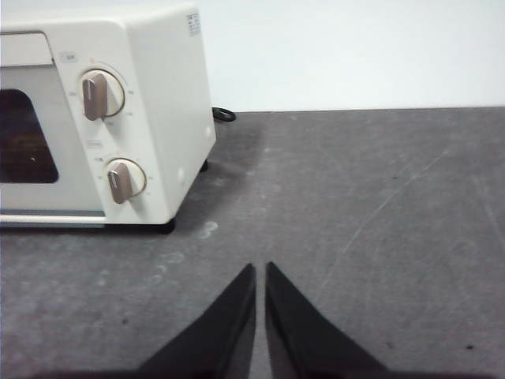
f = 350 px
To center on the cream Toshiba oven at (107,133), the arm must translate left.
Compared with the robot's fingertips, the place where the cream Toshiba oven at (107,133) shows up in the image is higher.
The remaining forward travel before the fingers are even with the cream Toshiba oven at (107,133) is 19 cm.
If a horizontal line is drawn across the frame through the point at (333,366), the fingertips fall above it.
